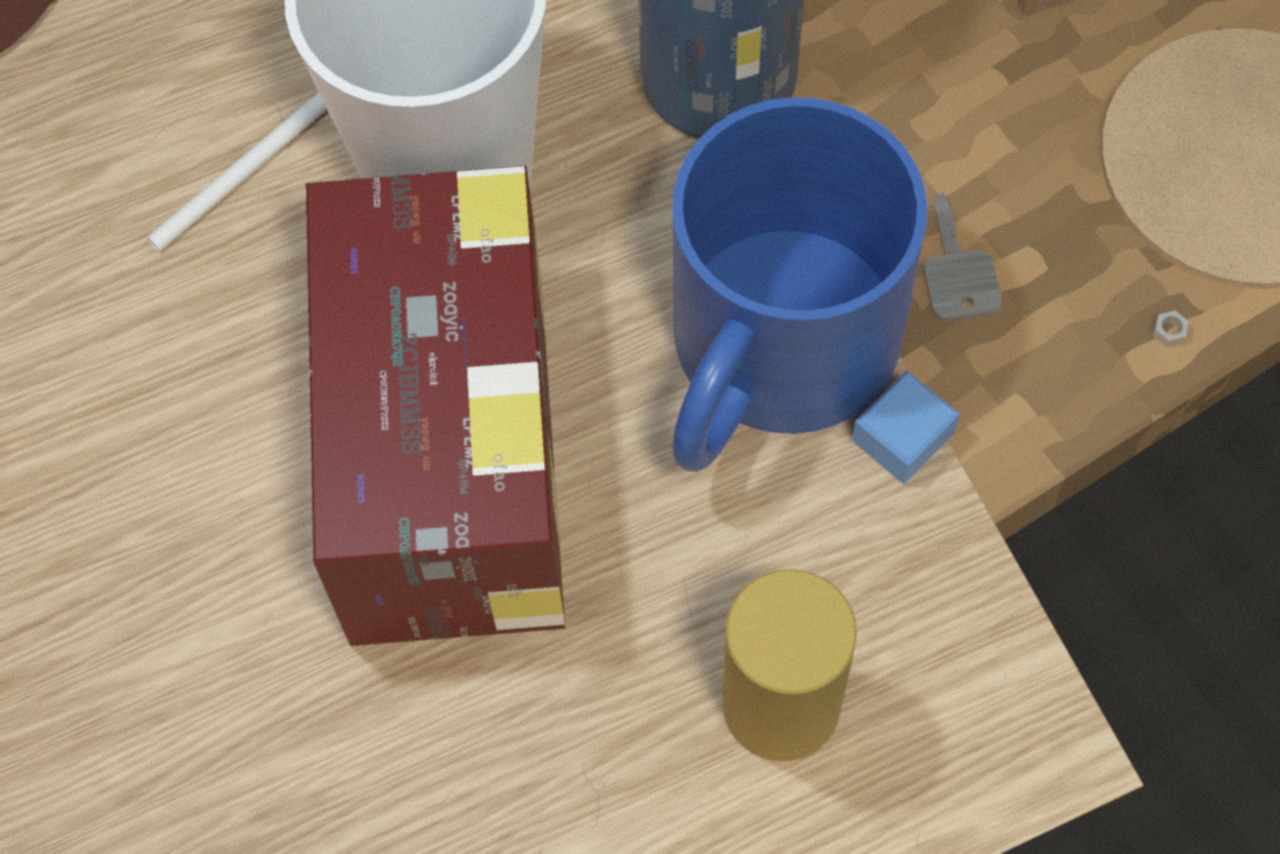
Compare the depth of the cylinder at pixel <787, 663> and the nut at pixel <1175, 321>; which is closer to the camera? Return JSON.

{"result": "cylinder"}

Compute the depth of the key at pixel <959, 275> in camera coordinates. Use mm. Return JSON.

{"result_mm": 716}

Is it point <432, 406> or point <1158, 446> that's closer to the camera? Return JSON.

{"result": "point <432, 406>"}

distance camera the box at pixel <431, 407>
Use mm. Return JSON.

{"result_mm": 621}

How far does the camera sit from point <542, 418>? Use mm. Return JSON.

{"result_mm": 619}

